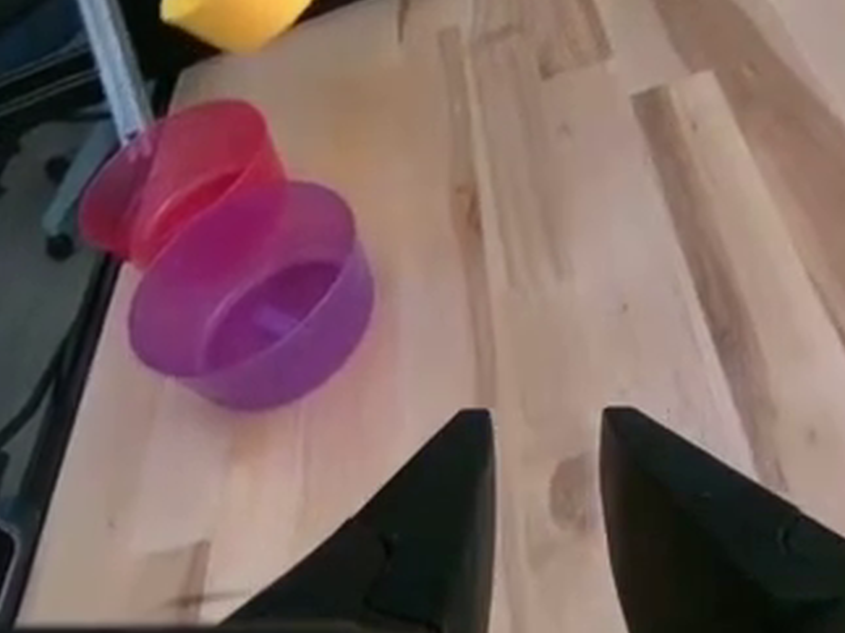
Question: Would the purple bowl at 255,294 make it through a 3 in-wide passage?
Answer: no

Question: How far off is the purple bowl at 255,294 from whoever took this picture?
Answer: 17.9 in

